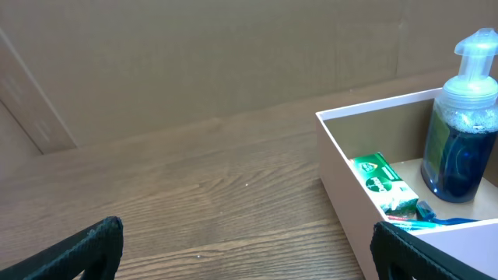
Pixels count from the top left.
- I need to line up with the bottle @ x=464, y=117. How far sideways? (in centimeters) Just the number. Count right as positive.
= 20.5
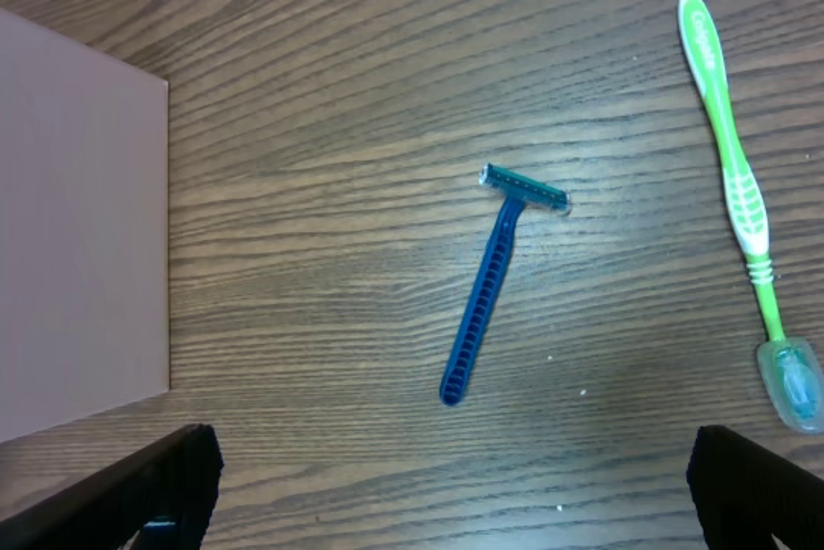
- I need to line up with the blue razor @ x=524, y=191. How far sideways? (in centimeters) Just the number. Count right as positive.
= 3.4
